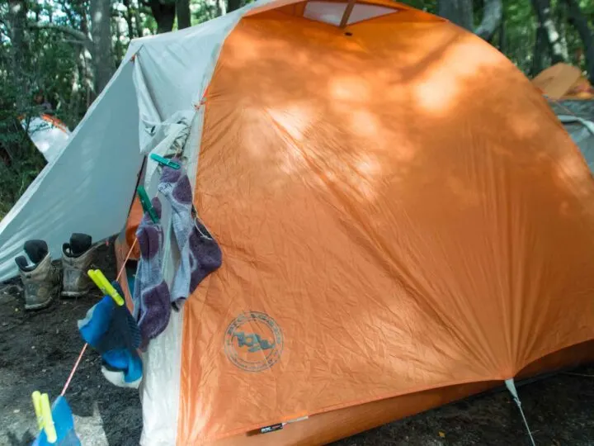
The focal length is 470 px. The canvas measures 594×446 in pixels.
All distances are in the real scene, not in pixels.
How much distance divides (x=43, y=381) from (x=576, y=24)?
8.47 meters

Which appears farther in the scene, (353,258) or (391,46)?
(391,46)

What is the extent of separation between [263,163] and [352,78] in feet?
2.60

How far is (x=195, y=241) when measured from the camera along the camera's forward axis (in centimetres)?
225

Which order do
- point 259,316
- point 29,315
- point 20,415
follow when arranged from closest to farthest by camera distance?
point 259,316
point 20,415
point 29,315

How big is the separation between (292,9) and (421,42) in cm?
86

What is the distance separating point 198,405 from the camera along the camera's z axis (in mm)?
2098

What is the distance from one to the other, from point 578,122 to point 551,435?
252 centimetres

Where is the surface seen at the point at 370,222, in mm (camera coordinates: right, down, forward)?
(388, -2, 2475)

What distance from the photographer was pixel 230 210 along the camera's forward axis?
238cm

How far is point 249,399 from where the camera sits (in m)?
2.14

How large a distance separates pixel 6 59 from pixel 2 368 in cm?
462

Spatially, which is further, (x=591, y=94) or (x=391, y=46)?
(x=591, y=94)

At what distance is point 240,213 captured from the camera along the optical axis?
2381 millimetres

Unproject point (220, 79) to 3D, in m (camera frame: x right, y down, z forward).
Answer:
(-0.42, -0.78, 2.57)

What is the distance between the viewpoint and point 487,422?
2562 mm

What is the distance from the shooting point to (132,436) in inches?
98.8

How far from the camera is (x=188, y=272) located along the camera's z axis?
219 centimetres

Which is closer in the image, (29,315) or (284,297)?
(284,297)

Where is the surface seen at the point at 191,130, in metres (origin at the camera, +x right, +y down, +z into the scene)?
(-0.56, -0.49, 2.49)

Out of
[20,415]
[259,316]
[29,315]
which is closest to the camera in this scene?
[259,316]

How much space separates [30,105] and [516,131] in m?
5.66

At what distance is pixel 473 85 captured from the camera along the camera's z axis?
114 inches
